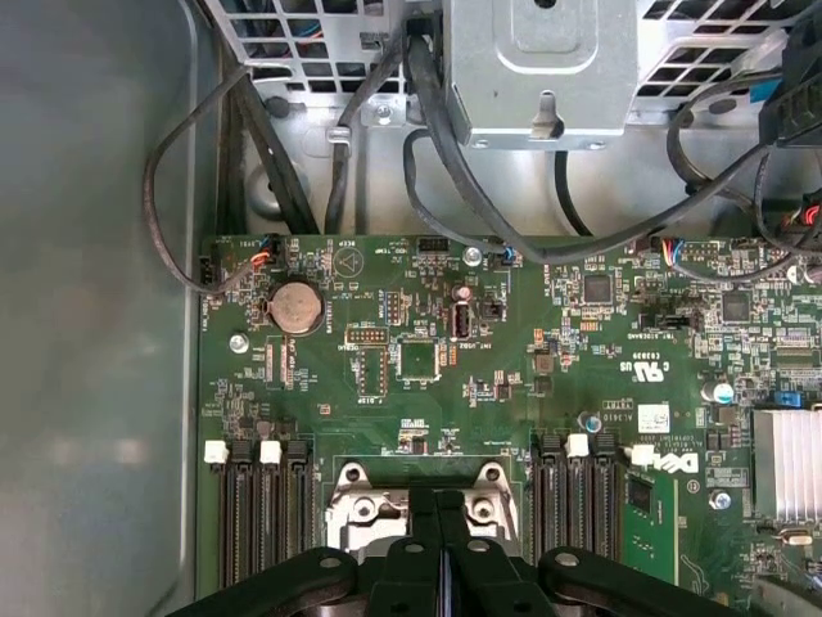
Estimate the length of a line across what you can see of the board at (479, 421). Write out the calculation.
Real span ≈ 22.5 cm
Opposite edges: (199, 414), (752, 428)
Apparent span = sqrt((752 - 199)^2 + (428 - 414)^2) = 553 px
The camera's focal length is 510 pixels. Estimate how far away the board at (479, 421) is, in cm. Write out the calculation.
Distance = focal length * real span / apparent span = 510 * 22.5 / 553 = 20.8 cm
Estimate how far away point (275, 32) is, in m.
0.175
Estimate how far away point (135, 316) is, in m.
0.163
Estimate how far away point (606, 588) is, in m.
0.098
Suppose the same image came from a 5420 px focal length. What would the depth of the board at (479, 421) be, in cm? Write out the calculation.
Distance = focal length * real span / apparent span = 5420 * 22.5 / 553 = 220.5 cm
